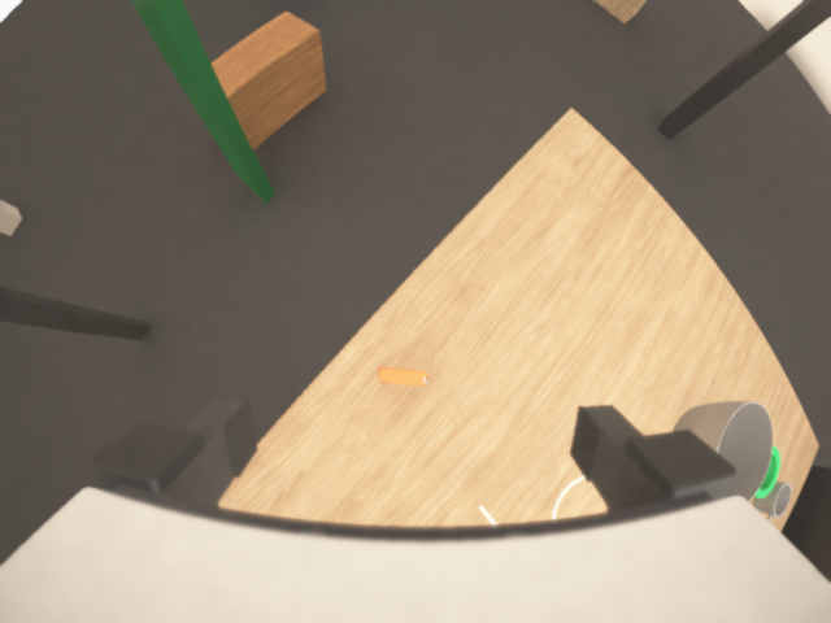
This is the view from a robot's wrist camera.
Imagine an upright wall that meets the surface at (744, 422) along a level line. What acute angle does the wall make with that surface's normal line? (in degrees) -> 85
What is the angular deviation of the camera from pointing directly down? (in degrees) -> 10
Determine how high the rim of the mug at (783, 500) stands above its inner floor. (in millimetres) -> 56
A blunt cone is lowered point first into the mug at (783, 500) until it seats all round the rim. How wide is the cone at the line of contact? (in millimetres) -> 68
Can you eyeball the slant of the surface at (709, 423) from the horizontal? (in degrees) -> 87
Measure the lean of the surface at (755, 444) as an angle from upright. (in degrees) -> 3
